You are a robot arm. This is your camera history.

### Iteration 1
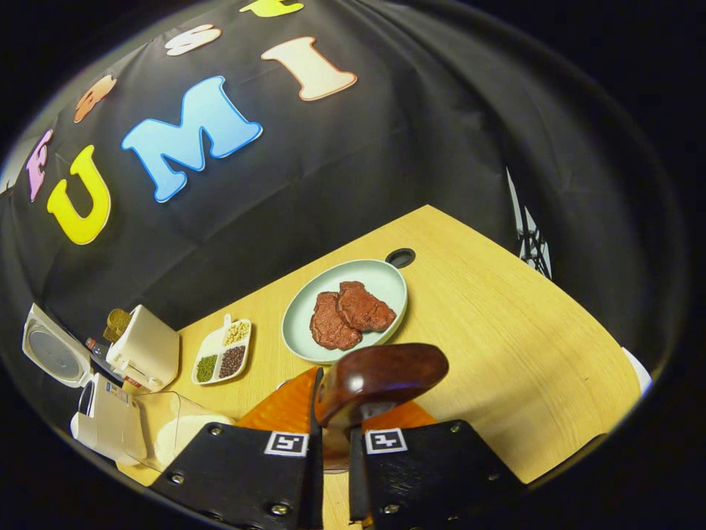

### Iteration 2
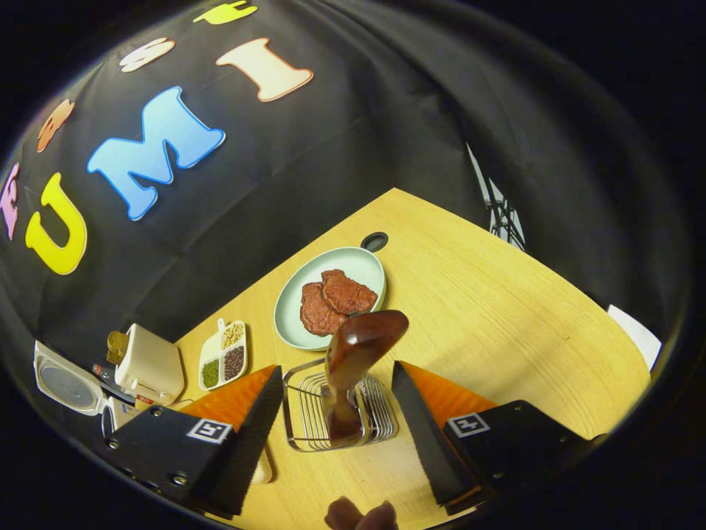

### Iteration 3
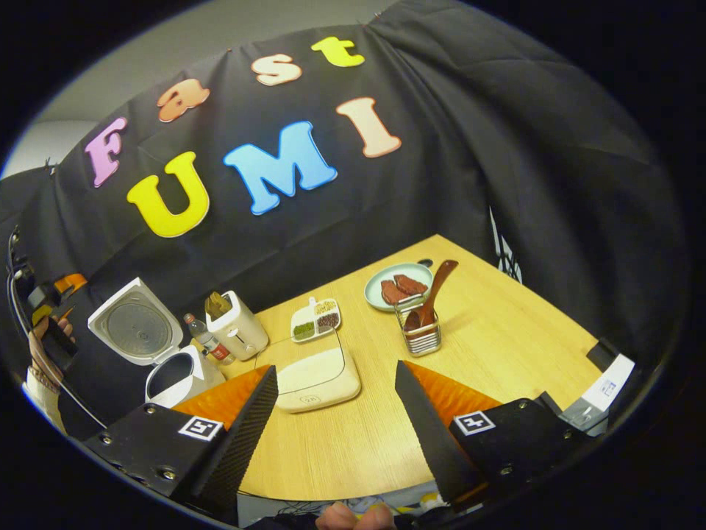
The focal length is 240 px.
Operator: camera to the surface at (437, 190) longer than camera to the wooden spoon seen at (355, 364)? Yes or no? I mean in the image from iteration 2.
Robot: yes
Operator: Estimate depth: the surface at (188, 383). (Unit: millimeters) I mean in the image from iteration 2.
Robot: 389 millimetres
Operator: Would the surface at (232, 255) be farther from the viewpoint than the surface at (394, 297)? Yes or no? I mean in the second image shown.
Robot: yes
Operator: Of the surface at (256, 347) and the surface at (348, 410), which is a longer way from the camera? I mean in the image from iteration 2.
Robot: the surface at (256, 347)
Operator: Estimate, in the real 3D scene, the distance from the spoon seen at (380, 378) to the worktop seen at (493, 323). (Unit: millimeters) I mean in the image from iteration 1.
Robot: 236 millimetres
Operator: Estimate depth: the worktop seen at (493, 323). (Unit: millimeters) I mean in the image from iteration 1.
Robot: 228 millimetres
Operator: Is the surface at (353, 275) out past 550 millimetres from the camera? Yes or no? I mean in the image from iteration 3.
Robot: yes
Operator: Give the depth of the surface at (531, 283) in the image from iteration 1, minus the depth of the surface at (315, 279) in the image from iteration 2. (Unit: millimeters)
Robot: -185 millimetres
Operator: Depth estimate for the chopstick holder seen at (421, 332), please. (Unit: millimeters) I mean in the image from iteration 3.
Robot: 415 millimetres
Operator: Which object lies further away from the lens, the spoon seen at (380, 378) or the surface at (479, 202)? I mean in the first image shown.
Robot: the surface at (479, 202)
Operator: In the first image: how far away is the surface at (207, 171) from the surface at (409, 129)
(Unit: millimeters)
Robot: 536 millimetres
